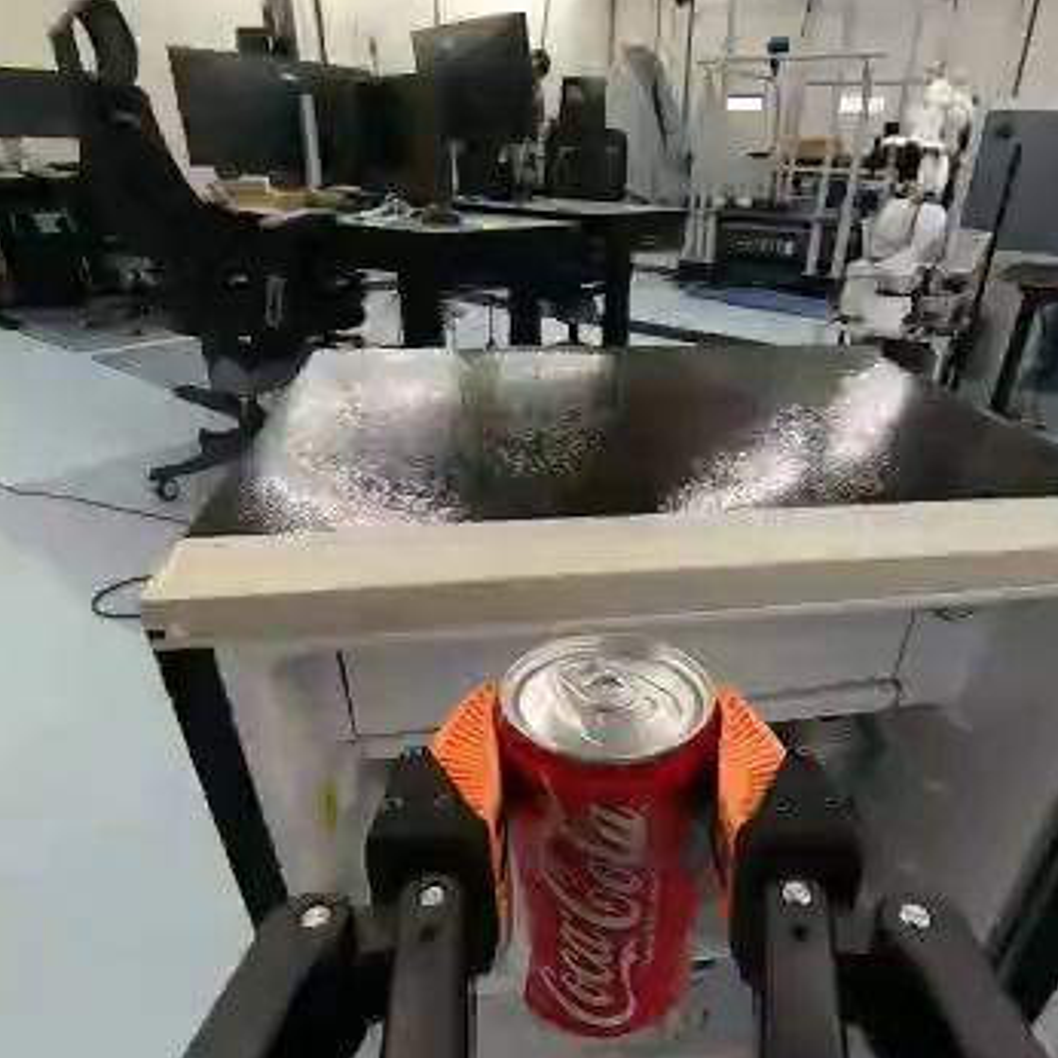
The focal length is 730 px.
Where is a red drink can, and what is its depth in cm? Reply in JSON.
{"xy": [603, 713], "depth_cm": 18.0}
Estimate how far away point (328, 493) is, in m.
0.349
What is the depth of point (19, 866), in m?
1.077
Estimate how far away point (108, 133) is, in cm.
169.6
